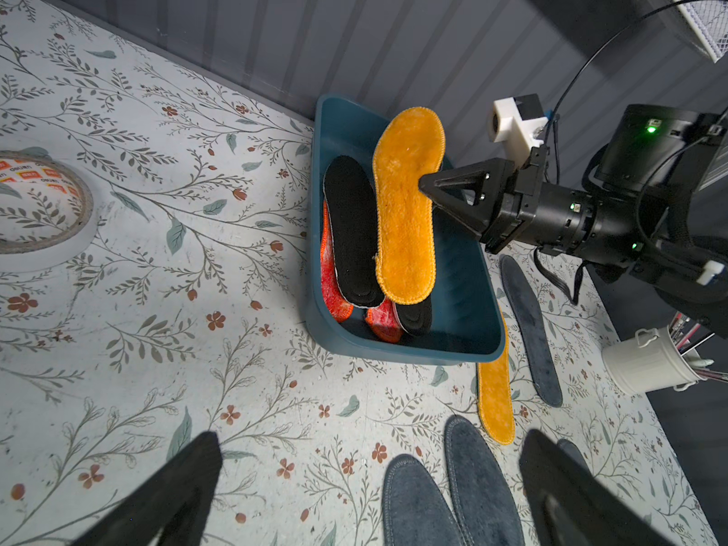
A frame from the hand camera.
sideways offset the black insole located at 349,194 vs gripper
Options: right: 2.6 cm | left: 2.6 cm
left: 2.6 cm
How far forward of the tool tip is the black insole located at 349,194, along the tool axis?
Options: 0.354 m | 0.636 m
0.354 m
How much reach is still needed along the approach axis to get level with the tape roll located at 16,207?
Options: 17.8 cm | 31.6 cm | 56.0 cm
17.8 cm
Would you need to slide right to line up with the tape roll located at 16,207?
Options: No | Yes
No
